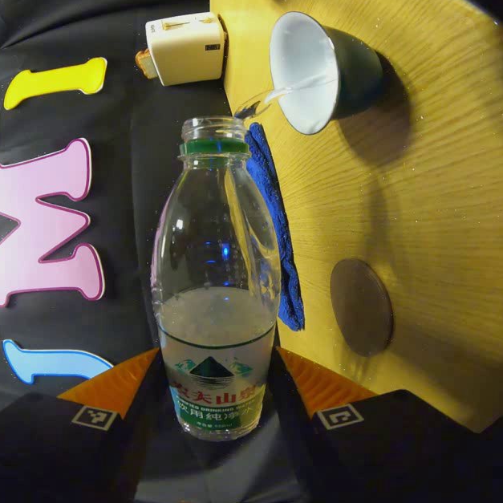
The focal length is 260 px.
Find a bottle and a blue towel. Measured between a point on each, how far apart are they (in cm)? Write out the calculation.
Bottle: pixel (215, 279), depth ≈ 9.6 cm
Blue towel: pixel (261, 163), depth ≈ 33.5 cm
Difference across the image ≈ 14.1 cm
Depth difference = 33.5 - 9.6 = 23.9 cm
Distance = √(difference across the image² + depth difference²) = √(14.1² + 23.9²) = 27.7 cm
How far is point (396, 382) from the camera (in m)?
0.11
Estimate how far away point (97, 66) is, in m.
0.50
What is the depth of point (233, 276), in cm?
9.6
